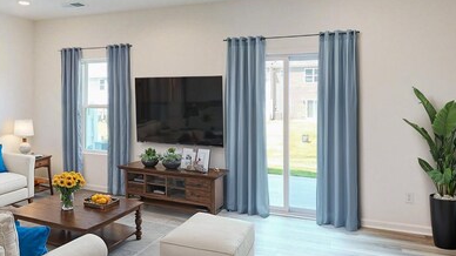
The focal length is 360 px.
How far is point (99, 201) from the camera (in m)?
3.584
